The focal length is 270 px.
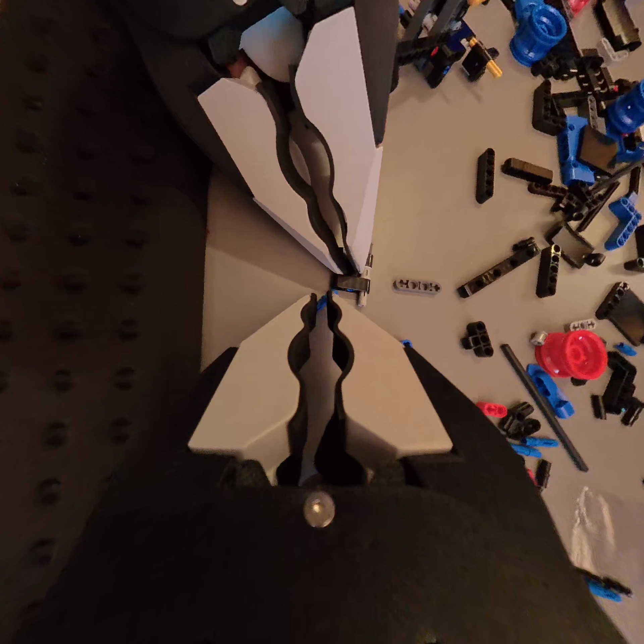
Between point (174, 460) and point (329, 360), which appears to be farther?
point (329, 360)

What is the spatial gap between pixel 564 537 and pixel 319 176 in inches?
10.72

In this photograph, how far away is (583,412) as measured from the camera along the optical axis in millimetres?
184

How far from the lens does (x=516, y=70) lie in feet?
0.719

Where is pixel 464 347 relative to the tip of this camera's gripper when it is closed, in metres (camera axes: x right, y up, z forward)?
(0.091, -0.031, 0.022)

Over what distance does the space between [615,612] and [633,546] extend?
0.133 feet

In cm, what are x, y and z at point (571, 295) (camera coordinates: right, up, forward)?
(18.2, 1.9, 19.7)

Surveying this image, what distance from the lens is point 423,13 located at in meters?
0.178

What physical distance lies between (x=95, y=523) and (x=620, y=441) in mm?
285

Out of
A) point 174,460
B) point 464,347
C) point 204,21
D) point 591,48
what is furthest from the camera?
point 591,48

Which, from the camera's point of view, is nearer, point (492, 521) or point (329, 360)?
point (492, 521)

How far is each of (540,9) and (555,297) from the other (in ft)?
0.721

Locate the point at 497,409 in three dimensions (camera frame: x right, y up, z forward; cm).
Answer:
(10.7, -5.3, 16.4)

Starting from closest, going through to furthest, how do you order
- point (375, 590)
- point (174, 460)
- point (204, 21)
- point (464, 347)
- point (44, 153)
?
point (375, 590), point (174, 460), point (204, 21), point (44, 153), point (464, 347)

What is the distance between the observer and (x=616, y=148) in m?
0.215

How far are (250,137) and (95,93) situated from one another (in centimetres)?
9.2

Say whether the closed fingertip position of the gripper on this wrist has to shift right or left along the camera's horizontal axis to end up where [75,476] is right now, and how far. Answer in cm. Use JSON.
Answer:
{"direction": "left", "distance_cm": 10.1}

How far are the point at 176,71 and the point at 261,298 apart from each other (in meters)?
0.099

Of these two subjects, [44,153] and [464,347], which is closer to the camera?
[44,153]

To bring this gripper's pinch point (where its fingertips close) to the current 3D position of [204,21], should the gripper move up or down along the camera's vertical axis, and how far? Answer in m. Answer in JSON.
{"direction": "up", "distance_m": 0.084}

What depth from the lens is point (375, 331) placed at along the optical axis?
10.3 centimetres

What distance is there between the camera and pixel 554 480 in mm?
172

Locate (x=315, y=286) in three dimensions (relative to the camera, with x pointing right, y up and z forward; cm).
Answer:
(-0.4, 2.1, 16.2)

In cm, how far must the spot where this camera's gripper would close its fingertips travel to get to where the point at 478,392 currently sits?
11.7

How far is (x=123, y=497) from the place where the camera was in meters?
0.054

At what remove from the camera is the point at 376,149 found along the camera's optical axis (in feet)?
0.366

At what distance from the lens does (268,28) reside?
0.333 ft
